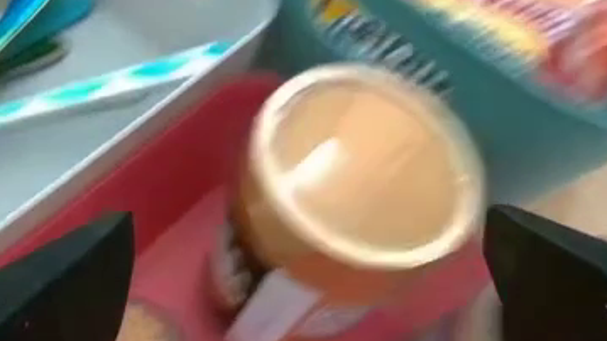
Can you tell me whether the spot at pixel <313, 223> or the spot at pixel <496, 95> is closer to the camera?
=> the spot at pixel <313, 223>
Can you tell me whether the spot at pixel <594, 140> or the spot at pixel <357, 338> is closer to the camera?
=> the spot at pixel <594, 140>
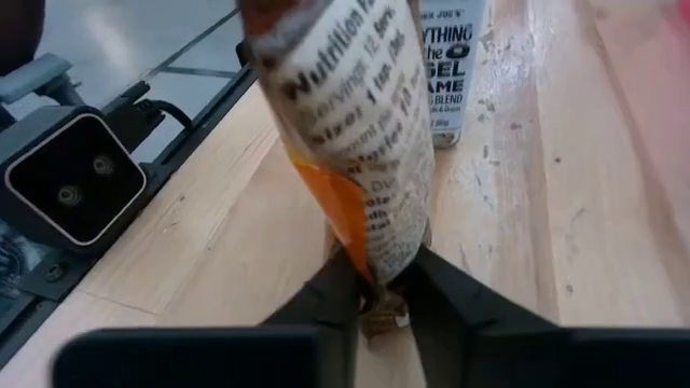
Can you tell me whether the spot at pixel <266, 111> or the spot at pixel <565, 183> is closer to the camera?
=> the spot at pixel <565, 183>
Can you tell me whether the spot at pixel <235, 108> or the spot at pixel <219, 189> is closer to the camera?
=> the spot at pixel <219, 189>
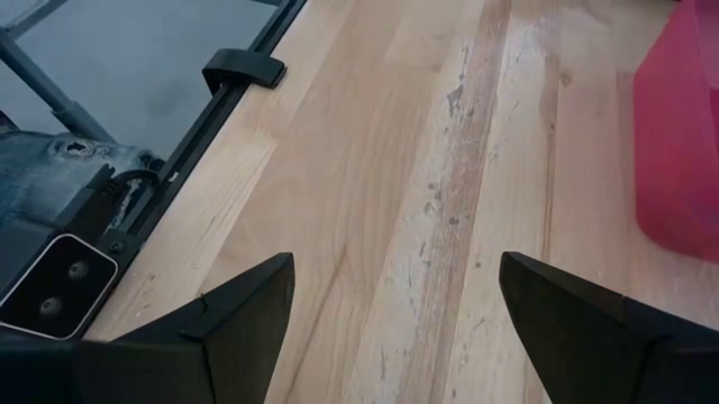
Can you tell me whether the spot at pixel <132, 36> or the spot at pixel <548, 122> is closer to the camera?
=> the spot at pixel <548, 122>
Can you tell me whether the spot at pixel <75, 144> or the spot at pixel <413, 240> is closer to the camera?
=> the spot at pixel <413, 240>
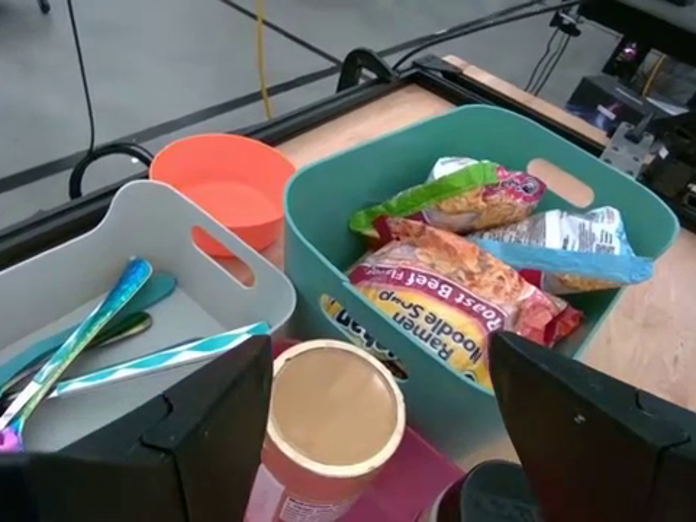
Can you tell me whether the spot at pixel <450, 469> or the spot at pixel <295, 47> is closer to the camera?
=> the spot at pixel <450, 469>
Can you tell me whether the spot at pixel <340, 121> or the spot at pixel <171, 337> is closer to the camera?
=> the spot at pixel <171, 337>
